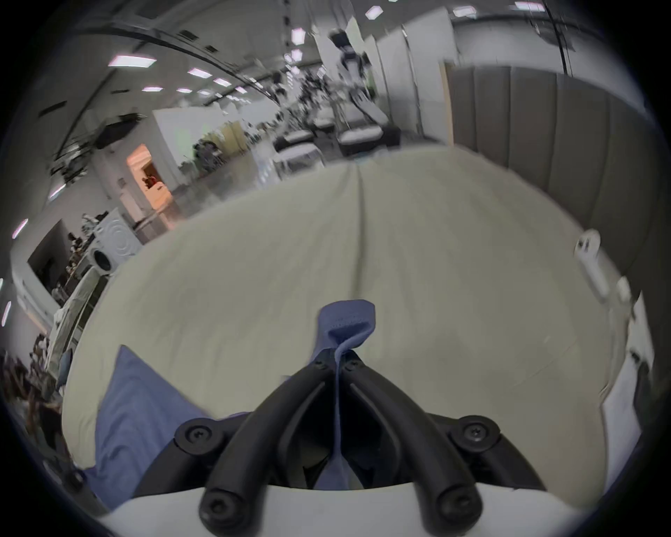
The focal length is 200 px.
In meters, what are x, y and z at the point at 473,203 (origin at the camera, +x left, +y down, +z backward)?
(-0.292, -0.138, -0.341)

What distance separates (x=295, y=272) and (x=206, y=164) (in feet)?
24.64

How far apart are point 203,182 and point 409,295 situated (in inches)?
253.89

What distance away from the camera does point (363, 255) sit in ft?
1.02

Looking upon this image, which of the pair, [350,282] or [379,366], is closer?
[379,366]

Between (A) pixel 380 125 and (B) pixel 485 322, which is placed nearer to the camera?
(B) pixel 485 322

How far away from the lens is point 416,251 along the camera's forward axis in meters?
0.29

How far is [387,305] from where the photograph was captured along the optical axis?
0.795 ft

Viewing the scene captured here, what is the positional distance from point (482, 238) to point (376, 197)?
250mm

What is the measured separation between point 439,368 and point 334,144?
3615mm

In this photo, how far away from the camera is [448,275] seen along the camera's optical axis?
0.25 meters

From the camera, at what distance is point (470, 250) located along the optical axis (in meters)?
0.27

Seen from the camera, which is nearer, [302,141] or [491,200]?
[491,200]

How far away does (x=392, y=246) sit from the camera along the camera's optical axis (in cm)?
31.0

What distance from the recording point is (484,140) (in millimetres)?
467

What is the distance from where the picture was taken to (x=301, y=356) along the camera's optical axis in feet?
0.72

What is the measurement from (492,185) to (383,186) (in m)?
0.30

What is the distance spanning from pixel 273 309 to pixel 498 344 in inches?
11.82

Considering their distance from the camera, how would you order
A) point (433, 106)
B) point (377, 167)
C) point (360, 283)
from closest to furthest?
point (360, 283)
point (377, 167)
point (433, 106)

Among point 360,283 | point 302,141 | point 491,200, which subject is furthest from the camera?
point 302,141

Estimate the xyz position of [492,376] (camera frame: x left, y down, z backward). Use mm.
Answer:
(-166, 113, -147)

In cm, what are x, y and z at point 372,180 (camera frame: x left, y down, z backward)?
(-10.2, -24.4, -51.2)

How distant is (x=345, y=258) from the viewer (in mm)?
318
